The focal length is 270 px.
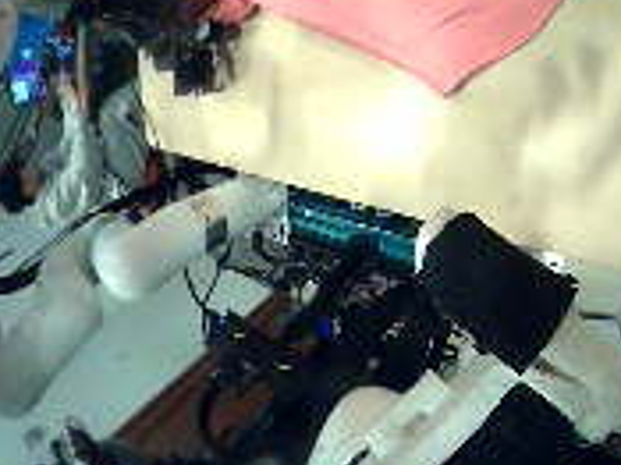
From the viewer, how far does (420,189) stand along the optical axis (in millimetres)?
294

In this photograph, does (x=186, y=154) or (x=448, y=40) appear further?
(x=186, y=154)

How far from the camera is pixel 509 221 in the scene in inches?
9.57

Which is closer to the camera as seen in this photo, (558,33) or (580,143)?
(558,33)

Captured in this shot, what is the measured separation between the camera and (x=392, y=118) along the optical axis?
27.6 centimetres

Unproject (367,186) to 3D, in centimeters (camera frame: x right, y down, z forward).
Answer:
(7.2, -6.0, 33.8)

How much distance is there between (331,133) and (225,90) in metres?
0.230

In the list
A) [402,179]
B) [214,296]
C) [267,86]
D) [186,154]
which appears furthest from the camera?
[214,296]

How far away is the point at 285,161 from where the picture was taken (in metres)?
0.409

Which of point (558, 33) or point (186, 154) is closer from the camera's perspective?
point (558, 33)

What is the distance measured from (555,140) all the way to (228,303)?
1.982 metres

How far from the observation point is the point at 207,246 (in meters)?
0.425

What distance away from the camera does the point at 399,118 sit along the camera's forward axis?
27.1cm

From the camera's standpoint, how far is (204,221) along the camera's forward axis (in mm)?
412

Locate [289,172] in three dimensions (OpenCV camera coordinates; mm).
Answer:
(-35, -92, 414)

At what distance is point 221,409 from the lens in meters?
1.341

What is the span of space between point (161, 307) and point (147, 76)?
5.583 ft

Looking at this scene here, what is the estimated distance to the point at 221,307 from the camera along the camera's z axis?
6.107ft

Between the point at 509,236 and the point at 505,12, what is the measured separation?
0.793 feet

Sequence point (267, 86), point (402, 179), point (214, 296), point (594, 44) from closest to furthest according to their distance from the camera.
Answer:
1. point (594, 44)
2. point (402, 179)
3. point (267, 86)
4. point (214, 296)

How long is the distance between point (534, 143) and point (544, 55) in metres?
0.090

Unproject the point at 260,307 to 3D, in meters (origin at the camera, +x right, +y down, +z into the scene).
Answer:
(-0.338, 0.493, 1.798)

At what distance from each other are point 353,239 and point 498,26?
1.233 ft
